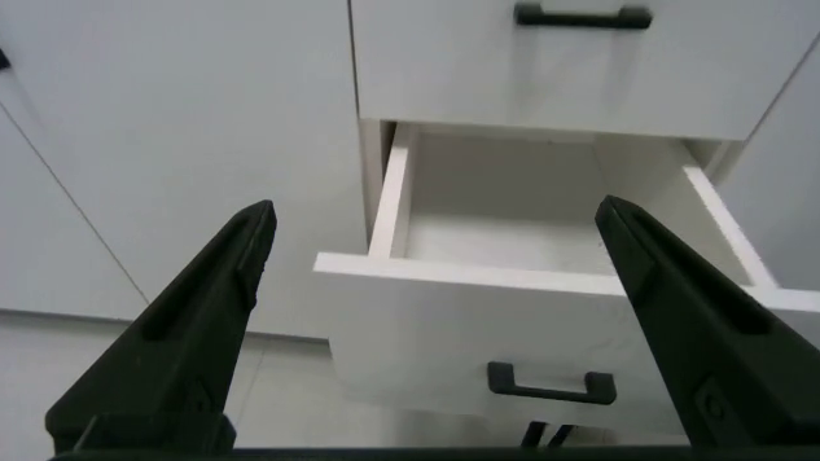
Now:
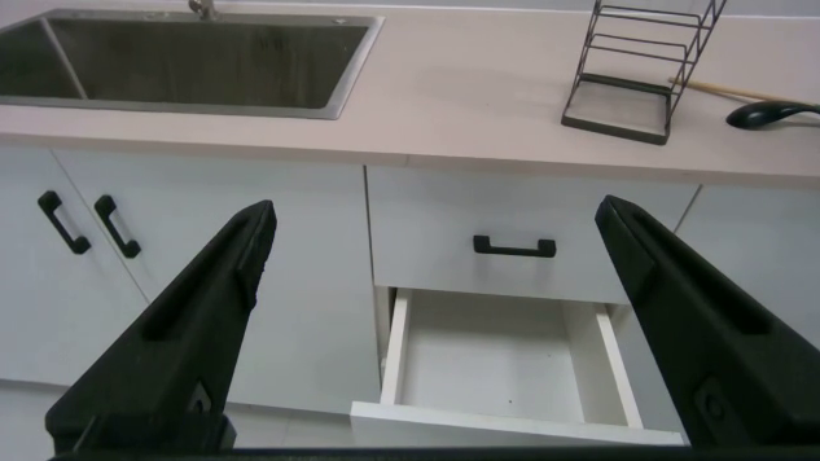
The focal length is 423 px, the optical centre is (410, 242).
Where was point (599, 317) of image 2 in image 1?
[686, 169]
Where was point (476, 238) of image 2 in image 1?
[518, 5]
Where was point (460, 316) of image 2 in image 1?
[480, 201]
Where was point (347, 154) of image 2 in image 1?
out of view
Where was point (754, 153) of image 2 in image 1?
out of view
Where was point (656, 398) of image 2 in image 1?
hidden
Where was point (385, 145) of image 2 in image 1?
out of view
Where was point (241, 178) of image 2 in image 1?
out of view
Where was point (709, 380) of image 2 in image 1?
on the gripper
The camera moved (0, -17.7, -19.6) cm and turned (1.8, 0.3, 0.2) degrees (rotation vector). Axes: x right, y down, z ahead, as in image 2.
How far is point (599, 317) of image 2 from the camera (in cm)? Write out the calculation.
Match in image 1: (686, 169)
Lens distortion: small
Without the rotation = (686, 169) rotated by (-1.8, -0.3, -0.2) degrees = (681, 182)
Parallax in y = 182 − 317 = -135 px
Pixels from centre = 182 − 242 = -60 px
Depth = (focal length × move down − pixels from centre × move ahead) ÷ parallax = (423 × (-17.7) − (-60) × (-19.6)) ÷ (-135) = (-7487.1 − 1176) ÷ (-135) = -8663.1 ÷ (-135) = 64.2 cm
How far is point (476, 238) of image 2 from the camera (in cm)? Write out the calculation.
Match in image 1: (518, 5)
Lens distortion: small
Without the rotation = (518, 5) rotated by (-1.8, -0.3, -0.2) degrees = (513, 22)
Parallax in y = 22 − 238 = -216 px
Pixels from centre = 22 − 242 = -220 px
Depth = (focal length × move down − pixels from centre × move ahead) ÷ parallax = (423 × (-17.7) − (-220) × (-19.6)) ÷ (-216) = (-7487.1 − 4312) ÷ (-216) = -11799.1 ÷ (-216) = 54.6 cm
